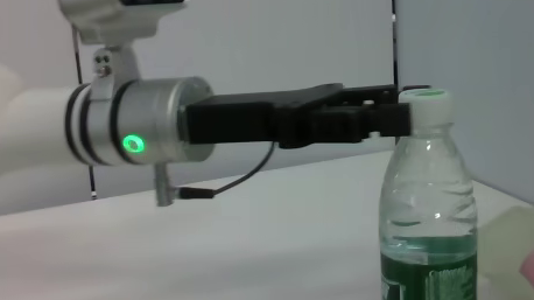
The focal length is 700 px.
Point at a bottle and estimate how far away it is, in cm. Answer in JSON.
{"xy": [427, 203], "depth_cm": 40.8}
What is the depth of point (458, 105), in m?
0.863
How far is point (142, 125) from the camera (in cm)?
45.1
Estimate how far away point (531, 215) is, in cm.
57.4
